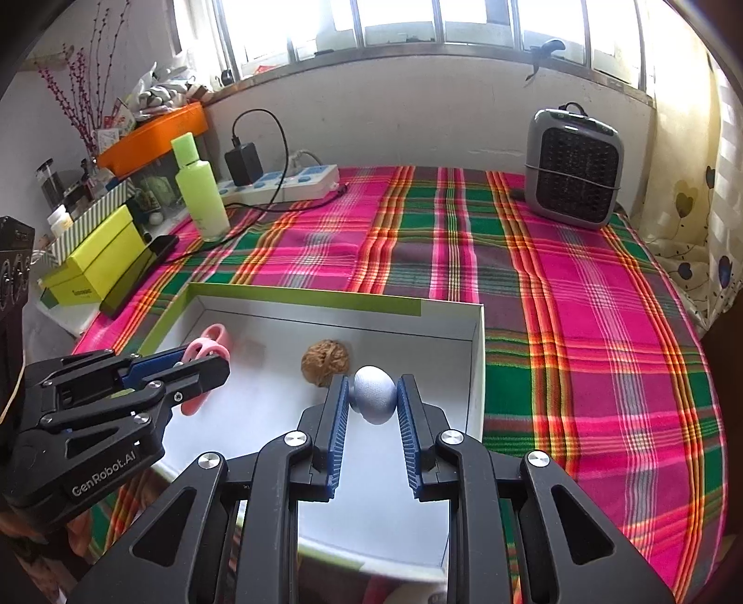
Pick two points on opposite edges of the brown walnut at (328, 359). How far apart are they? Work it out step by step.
True size ≈ 3.2 cm
Endpoints: (303, 376), (347, 347)
Size in the image = sqrt((347 - 303)^2 + (376 - 347)^2) = 53 px
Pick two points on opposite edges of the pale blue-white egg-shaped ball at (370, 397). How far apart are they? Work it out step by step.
True size ≈ 2.0 cm
Endpoints: (358, 413), (389, 376)
Size in the image = sqrt((389 - 358)^2 + (413 - 376)^2) = 48 px
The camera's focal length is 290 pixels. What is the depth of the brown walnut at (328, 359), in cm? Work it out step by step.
Depth = focal length * true size / size in the image = 290 * 3.2 / 53 = 17.5 cm
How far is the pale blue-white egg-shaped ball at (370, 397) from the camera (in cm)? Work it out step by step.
Depth = focal length * true size / size in the image = 290 * 2.0 / 48 = 12.1 cm
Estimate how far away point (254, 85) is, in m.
0.416
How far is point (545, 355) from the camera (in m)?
0.166
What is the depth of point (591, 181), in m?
0.215
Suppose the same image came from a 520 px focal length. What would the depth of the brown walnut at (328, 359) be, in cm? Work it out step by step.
Depth = focal length * true size / size in the image = 520 * 3.2 / 53 = 31.4 cm
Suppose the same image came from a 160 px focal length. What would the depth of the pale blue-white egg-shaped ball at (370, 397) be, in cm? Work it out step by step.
Depth = focal length * true size / size in the image = 160 * 2.0 / 48 = 6.7 cm
